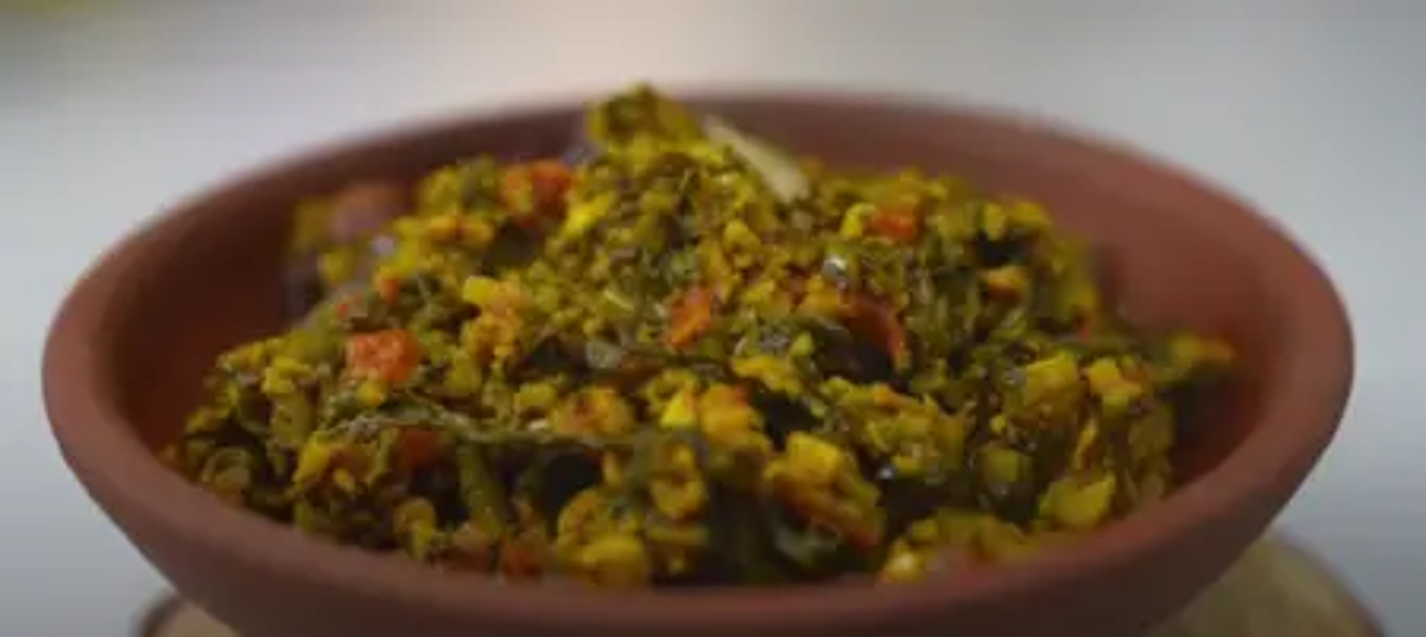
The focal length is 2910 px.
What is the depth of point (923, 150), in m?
0.43
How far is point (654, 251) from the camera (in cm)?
37.7
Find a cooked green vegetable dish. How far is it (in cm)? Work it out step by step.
Pixel: (689, 372)
Endpoints: (213, 372), (1221, 372)
Apparent size = 1221 - 213 = 1008 px
Actual size: about 12.5 cm
Distance = focal length * actual size / apparent size = 2910 * 12.5 / 1008 = 36.1 cm
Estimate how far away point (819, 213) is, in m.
0.39
